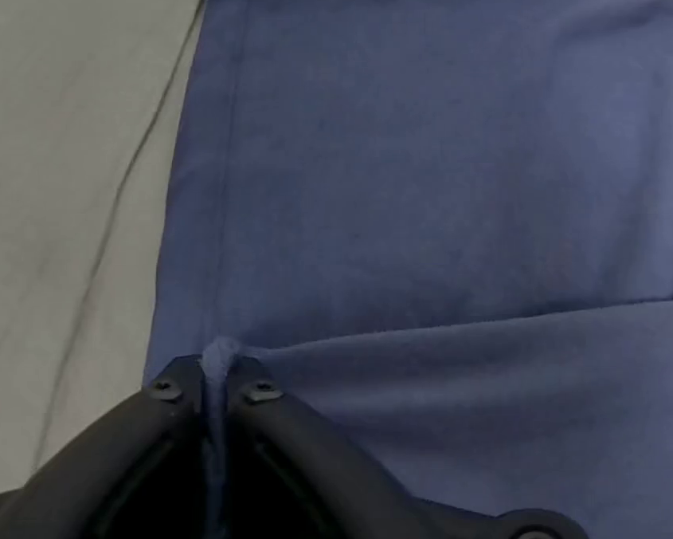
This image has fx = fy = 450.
| the point at (x=361, y=41) camera depth | 0.170 metres |
| nearer item, the point at (x=170, y=222) vs the point at (x=170, y=402) | The point at (x=170, y=402) |
| nearer item, the point at (x=7, y=271) vs the point at (x=469, y=218) | The point at (x=7, y=271) |
| depth of the point at (x=266, y=350) | 0.124 metres |
| depth of the point at (x=232, y=217) | 0.136 metres |
